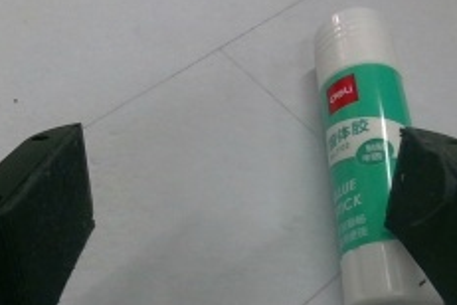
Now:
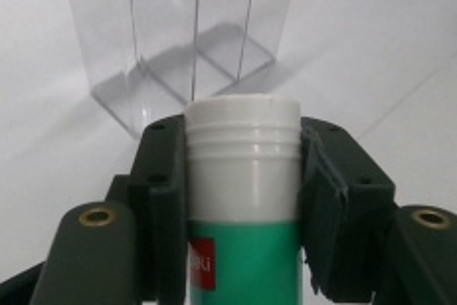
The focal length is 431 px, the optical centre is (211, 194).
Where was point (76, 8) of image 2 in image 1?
out of view
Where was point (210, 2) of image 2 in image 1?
out of view
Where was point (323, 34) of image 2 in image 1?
out of view
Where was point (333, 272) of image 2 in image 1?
on the gripper
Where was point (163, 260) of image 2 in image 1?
on the gripper
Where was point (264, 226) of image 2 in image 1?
moved
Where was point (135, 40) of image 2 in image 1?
out of view
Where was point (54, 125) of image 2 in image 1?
out of view
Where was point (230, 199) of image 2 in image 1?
moved
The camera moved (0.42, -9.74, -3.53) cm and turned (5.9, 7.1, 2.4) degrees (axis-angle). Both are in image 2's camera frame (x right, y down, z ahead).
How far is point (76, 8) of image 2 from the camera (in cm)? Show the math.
Match in image 1: out of view, so can't triangulate
Depth by eye ≈ 22.8 cm
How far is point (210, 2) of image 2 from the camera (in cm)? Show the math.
Match in image 1: out of view, so can't triangulate
Depth by eye ≈ 22.7 cm
